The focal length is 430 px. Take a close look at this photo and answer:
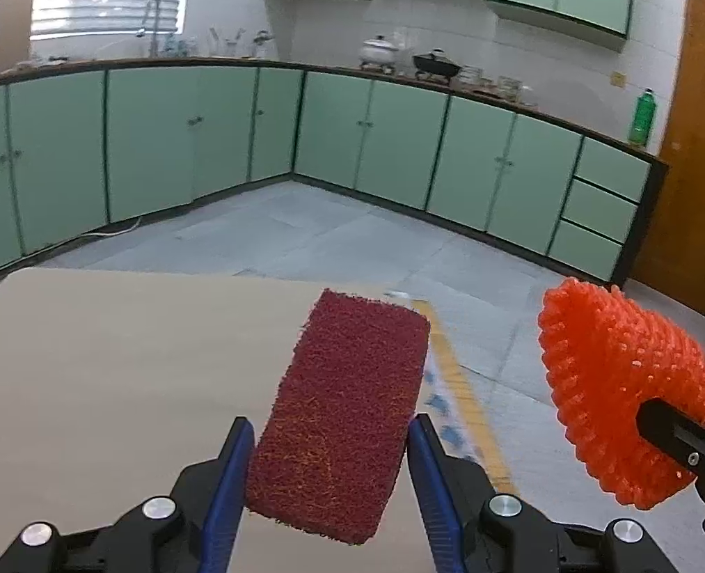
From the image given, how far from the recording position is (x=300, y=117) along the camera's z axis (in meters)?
2.505

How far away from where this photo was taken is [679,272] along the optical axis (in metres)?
2.115

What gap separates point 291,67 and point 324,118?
1.218 ft

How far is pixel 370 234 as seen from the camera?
6.809ft

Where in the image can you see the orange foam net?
[620, 385]

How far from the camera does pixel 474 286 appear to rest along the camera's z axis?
175.2cm

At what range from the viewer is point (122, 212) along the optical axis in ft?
5.461

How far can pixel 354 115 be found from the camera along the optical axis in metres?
2.337

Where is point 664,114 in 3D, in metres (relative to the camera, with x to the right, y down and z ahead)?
(1.850, -1.046, 1.864)

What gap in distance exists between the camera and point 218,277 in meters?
0.495

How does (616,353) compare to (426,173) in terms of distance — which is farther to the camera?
(426,173)

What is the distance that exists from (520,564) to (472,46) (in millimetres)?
2830

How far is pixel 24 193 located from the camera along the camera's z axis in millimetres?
1206

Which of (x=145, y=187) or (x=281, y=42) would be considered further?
(x=281, y=42)

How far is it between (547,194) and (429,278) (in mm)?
831

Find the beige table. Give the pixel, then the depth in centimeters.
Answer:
(53, 399), 28.3 centimeters

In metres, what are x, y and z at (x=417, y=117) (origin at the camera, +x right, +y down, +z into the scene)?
(0.355, -0.917, 2.165)

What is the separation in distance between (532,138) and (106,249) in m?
2.035

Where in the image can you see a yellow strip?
(460, 385)

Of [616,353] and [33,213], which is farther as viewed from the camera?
[33,213]
